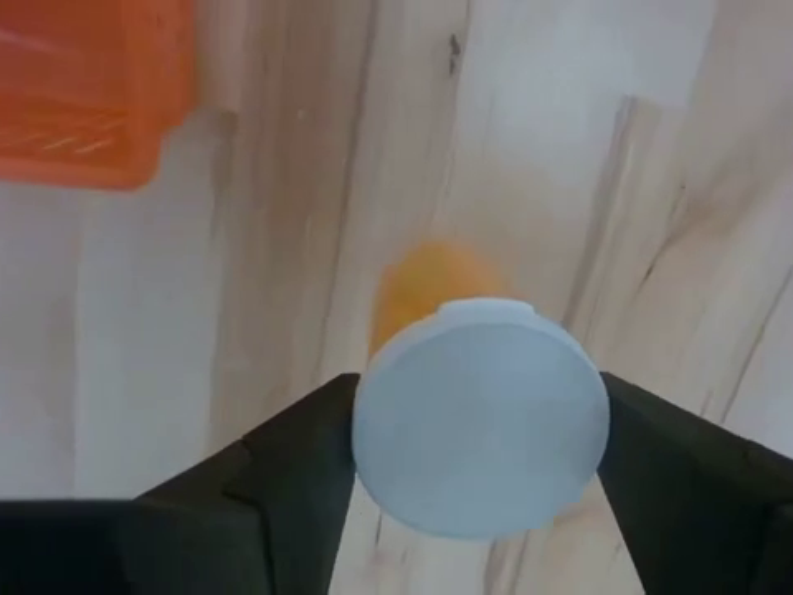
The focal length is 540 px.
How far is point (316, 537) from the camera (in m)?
0.08
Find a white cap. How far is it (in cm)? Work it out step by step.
Location: (481, 422)
Edges: (354, 418), (608, 418)
Size in the image = 608 - 354 = 254 px
Physical size: about 4.3 cm
Depth = focal length * physical size / size in the image = 540 * 4.3 / 254 = 9.1 cm
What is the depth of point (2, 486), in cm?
18.7
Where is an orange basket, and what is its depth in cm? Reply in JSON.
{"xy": [45, 85], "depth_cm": 14.9}
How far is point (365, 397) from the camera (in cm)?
8.7
